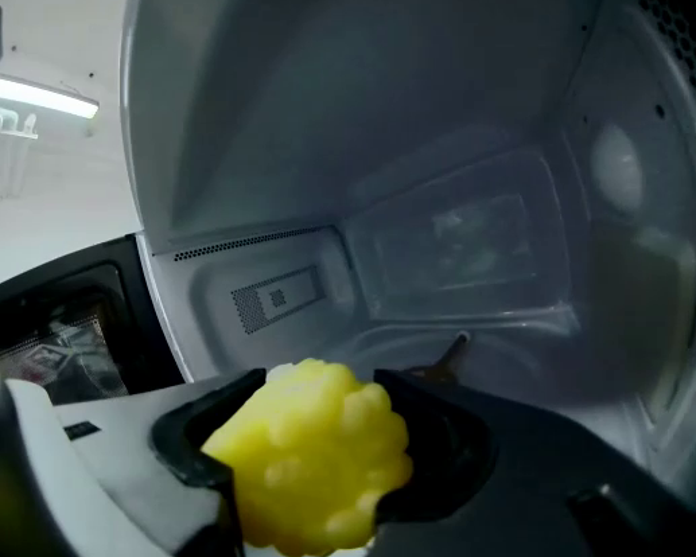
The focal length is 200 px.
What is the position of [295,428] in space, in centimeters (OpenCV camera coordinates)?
(-1.9, 5.8, 6.7)

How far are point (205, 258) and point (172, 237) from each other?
0.111ft

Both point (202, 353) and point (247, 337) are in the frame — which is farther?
point (247, 337)

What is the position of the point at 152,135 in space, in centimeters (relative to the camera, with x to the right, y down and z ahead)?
(-9.4, -7.0, 5.9)

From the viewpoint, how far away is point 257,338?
0.608ft

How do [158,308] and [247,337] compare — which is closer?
[158,308]

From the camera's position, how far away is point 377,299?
30.1cm

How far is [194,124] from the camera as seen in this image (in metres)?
0.069

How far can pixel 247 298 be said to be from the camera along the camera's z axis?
0.598ft

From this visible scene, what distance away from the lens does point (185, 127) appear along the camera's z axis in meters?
0.067

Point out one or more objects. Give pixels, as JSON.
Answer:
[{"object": "corn", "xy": [315, 470]}]

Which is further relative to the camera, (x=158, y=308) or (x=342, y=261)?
(x=342, y=261)

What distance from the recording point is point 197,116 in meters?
0.066

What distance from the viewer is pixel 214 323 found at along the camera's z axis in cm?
15.5

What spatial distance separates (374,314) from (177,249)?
0.859 ft

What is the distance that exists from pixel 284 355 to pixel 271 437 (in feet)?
0.487

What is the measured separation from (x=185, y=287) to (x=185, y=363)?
66 mm

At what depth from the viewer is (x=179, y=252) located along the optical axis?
5.36 inches
